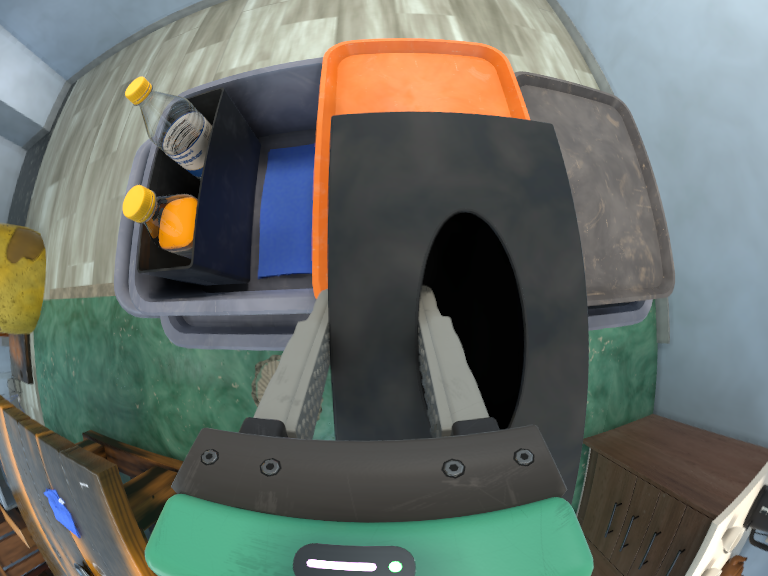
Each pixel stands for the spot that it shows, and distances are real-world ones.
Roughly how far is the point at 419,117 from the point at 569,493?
218mm

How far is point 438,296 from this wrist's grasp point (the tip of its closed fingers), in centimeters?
5.8

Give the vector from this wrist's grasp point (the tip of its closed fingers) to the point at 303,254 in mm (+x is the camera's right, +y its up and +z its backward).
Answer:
(-126, 62, -305)

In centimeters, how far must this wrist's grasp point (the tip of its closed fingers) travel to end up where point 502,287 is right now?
9.9

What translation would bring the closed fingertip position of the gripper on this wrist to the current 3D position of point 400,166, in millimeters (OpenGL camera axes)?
(12, 64, 35)

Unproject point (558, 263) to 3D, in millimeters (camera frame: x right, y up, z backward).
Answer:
(84, 12, -127)

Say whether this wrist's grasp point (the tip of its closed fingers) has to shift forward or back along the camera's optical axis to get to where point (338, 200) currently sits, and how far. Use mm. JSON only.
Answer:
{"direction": "back", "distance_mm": 36}

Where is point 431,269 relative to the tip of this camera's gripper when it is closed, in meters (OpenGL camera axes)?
(0.038, 0.020, -0.041)

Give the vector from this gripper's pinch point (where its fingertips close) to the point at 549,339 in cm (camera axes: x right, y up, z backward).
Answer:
(8.2, -1.7, 4.4)

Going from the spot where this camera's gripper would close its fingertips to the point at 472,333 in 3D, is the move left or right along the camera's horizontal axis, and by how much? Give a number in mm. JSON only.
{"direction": "right", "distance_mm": 67}

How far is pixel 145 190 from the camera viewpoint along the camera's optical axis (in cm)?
24.7

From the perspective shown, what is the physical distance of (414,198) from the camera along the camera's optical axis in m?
0.131

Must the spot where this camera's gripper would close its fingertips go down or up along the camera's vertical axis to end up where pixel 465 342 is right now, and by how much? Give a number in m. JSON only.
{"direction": "down", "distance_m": 0.031}

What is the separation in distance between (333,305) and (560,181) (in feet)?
0.429

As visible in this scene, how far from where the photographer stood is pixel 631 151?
392 mm

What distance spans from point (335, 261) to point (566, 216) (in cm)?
11.6

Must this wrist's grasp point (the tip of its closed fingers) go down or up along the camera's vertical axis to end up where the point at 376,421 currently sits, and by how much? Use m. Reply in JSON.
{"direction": "down", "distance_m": 0.051}

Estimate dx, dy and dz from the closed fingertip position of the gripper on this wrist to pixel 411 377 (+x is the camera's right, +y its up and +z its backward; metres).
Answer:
(0.016, -0.031, 0.045)

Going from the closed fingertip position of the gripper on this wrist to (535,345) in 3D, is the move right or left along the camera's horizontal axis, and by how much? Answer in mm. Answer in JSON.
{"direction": "right", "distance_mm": 74}

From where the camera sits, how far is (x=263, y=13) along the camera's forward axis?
4.743ft
